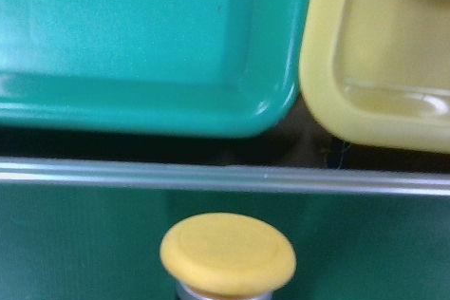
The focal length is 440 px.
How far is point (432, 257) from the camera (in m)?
0.19
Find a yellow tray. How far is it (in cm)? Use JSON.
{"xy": [390, 65], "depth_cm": 22.5}
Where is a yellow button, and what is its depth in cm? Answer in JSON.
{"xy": [226, 254], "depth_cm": 13.4}
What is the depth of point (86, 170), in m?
0.17
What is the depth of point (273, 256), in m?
0.13
